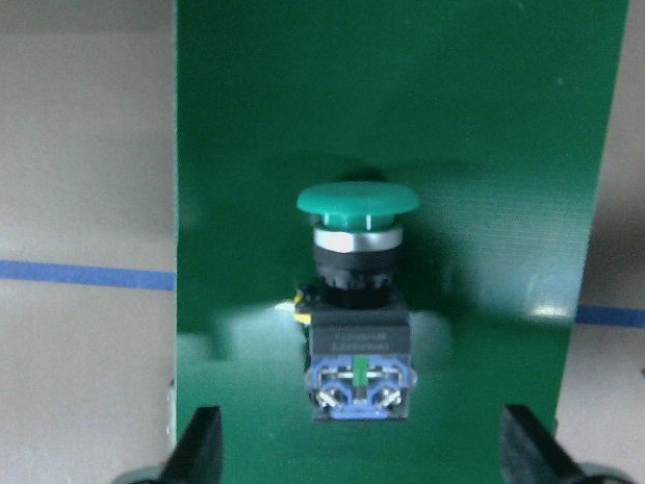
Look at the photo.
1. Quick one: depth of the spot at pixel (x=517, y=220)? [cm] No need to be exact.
Maybe 18 cm.
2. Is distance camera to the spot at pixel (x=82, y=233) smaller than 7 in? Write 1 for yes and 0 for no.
0
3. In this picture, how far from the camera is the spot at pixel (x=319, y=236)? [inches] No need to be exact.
Around 6 in.
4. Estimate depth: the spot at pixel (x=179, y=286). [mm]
The camera is 182 mm from the spot at pixel (x=179, y=286).
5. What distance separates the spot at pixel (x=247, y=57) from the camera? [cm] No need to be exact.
It's roughly 17 cm from the lens.
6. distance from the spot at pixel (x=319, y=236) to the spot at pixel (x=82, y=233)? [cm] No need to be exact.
Roughly 15 cm.
